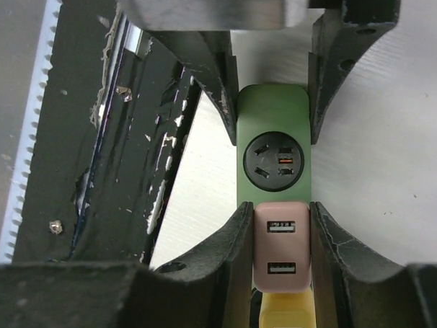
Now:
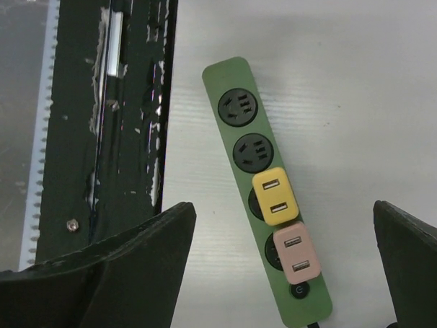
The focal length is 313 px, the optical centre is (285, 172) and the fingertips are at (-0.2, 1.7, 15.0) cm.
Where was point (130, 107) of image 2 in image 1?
[145, 104]
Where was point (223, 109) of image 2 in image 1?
[252, 158]
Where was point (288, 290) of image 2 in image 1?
out of view
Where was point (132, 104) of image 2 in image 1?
[147, 101]
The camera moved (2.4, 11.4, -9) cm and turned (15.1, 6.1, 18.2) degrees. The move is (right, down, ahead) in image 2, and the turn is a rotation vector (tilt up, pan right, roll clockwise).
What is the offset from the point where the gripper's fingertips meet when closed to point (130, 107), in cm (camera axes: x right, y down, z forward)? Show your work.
Match in image 1: (145, 104)
Lens distortion: small
Without the rotation = (145, 104) rotated by (-15.1, -6.1, -18.2) degrees = (102, 240)
Parallax in y = 240 - 107 = 133 px
Pixels from centre = 240 - 172 = 68 px
Depth = (focal length · move down - pixels from centre · move ahead) / parallax = (313 · 11.4 - 68 · (-9)) / 133 = (3568.2 - (-612)) / 133 = 4180.2 / 133 = 31.4 cm
Right of the camera = (x - centre x) · depth / focal length = (130 - 285) · 31.4 / 313 = -15.5 cm
Down from the camera = (y - centre y) · depth / focal length = (107 - 172) · 31.4 / 313 = -6.5 cm
Offset = (right, down, depth) - fingertips = (-15.5, -6.5, 31.4) - (-0.2, 1.7, 15.0) = (-15.3, -8.2, 16.4) cm
Would closing now pinch that exact spot? no
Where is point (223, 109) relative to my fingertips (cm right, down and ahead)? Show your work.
Match in image 1: (252, 158)
Lens distortion: small
Without the rotation = (252, 158) rotated by (-15.1, -6.1, -18.2) degrees = (227, 258)
Parallax in y = 258 - 109 = 149 px
Pixels from centre = 258 - 172 = 86 px
Depth = (focal length · move down - pixels from centre · move ahead) / parallax = (313 · 11.4 - 86 · (-9)) / 149 = (3568.2 - (-774)) / 149 = 4342.2 / 149 = 29.1 cm
Right of the camera = (x - centre x) · depth / focal length = (223 - 285) · 29.1 / 313 = -5.8 cm
Down from the camera = (y - centre y) · depth / focal length = (109 - 172) · 29.1 / 313 = -5.9 cm
Offset = (right, down, depth) - fingertips = (-5.8, -5.9, 29.1) - (-0.2, 1.7, 15.0) = (-5.6, -7.6, 14.1) cm
Would closing now pinch that exact spot? no
